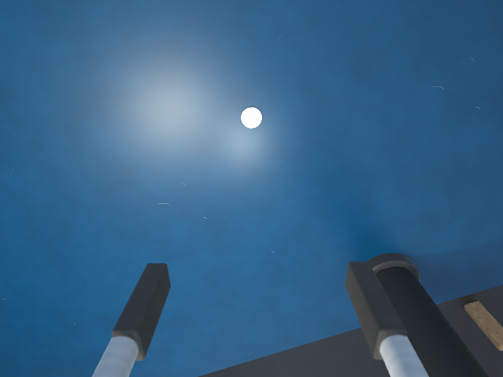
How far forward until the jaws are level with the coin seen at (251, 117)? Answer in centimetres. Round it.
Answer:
Roughly 26 cm
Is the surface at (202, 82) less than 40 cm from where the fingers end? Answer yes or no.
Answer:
Yes
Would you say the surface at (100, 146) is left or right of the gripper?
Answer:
Left
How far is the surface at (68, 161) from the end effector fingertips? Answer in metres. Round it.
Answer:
Roughly 0.36 m
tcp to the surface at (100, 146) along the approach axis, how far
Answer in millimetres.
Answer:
Roughly 263 mm
